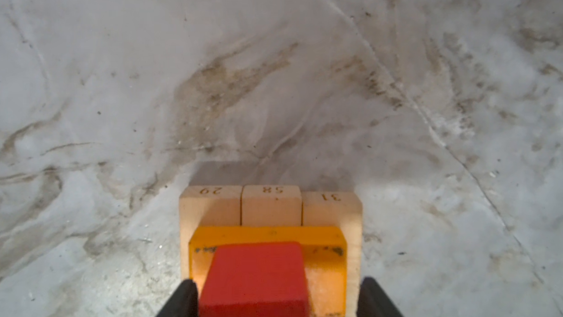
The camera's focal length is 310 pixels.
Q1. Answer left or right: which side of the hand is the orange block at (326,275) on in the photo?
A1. right

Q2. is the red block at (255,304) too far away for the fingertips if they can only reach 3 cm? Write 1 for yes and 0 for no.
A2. 0

